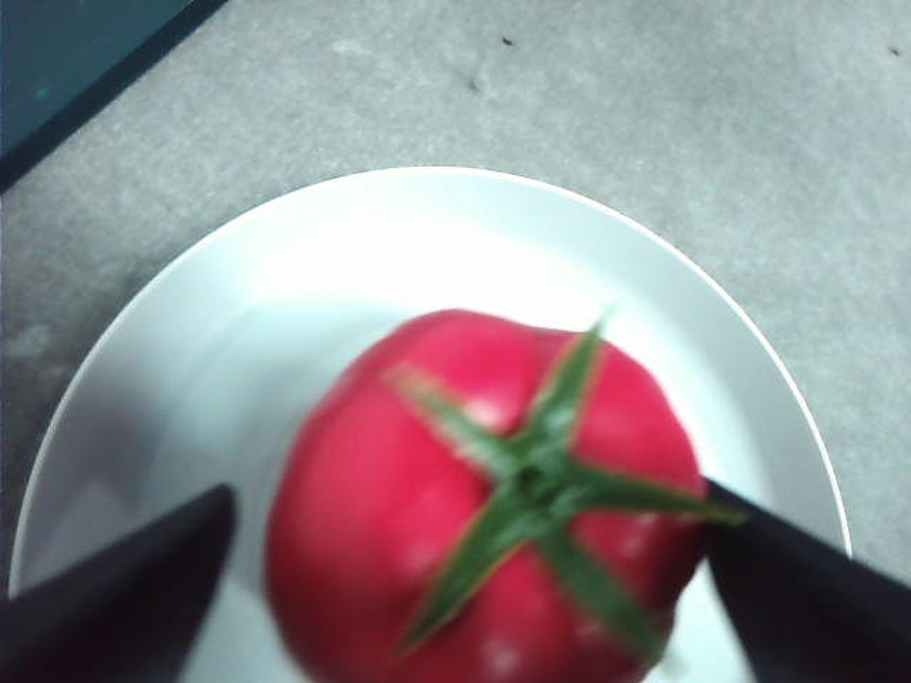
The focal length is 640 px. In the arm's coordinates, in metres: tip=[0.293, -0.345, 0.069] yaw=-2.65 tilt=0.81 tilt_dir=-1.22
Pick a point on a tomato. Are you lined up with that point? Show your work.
Tomato: pixel (484, 498)
Where the gripper would land if it went straight down: (471, 497)
Offset right in the image ≈ -0.003 m
Offset up in the image ≈ -0.006 m
Image right, in the arm's axes = (cos(yaw), sin(yaw)) = (cos(-2.65), sin(-2.65)) = (-0.882, -0.472)
Image up, in the arm's axes = (-sin(yaw), cos(yaw)) = (0.472, -0.882)
Move = offset right · image right + offset up · image up = -0.003 · (-0.882, -0.472) + (-0.006) · (0.472, -0.882) = (0.000, 0.007) m
New position = tip + move = (0.293, -0.345) + (0.000, 0.007) = (0.293, -0.338) m
Length of the move = √(0.000² + 0.007²) = 0.007 m
Lined up (within 0.02 m)? 0.007 < 0.02, so yes
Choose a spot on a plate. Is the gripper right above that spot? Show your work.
Plate: pixel (357, 242)
Where the gripper would land if it went straight down: (471, 497)
Offset right in the image ≈ -0.027 m
Offset up in the image ≈ 0.075 m
Image right, in the arm's axes = (cos(yaw), sin(yaw)) = (cos(-2.65), sin(-2.65)) = (-0.882, -0.472)
Image up, in the arm's axes = (-sin(yaw), cos(yaw)) = (0.472, -0.882)
Move = offset right · image right + offset up · image up = -0.027 · (-0.882, -0.472) + 0.075 · (0.472, -0.882) = (0.059, -0.053) m
New position = tip + move = (0.293, -0.345) + (0.059, -0.053) = (0.352, -0.398) m
Length of the move = √(0.059² + (-0.053)²) = 0.079 m
Lined up (within 0.02 m)? 0.079 ≥ 0.02, so no
